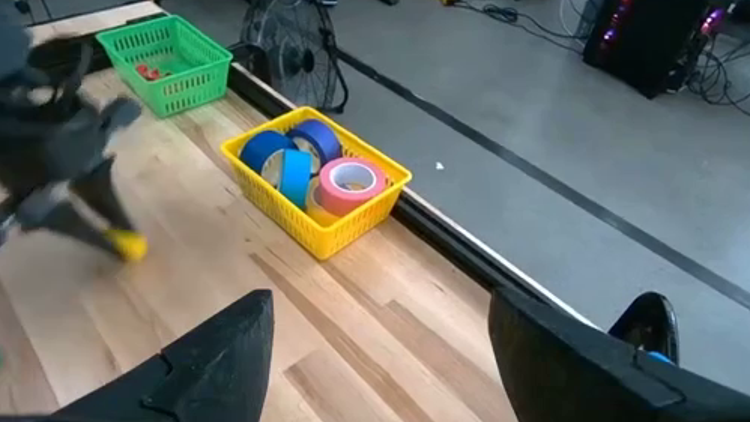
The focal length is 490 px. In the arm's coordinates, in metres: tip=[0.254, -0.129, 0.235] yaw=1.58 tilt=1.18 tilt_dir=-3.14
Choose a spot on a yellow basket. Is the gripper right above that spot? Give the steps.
Yellow basket: pixel (349, 221)
Going straight down, the gripper lands: below the picture
Error right in the picture ~ -0.004 m
Error up in the picture ~ 0.235 m
Picture right, in the arm's axes = (cos(yaw), sin(yaw)) = (cos(1.58), sin(1.58)) = (-0.009, 1.000)
Picture up, in the arm's axes = (-sin(yaw), cos(yaw)) = (-1.000, -0.009)
Move = error right * picture right + error up * picture up = -0.004 * (-0.009, 1.000) + 0.235 * (-1.000, -0.009) = (-0.235, -0.006) m
Target = tip + move = (0.254, -0.129) + (-0.235, -0.006) = (0.019, -0.135) m
Length of the move = sqrt((-0.235)**2 + (-0.006)**2) = 0.235 m
Lined up (within 0.02 m)? 0.235 >= 0.02, so no
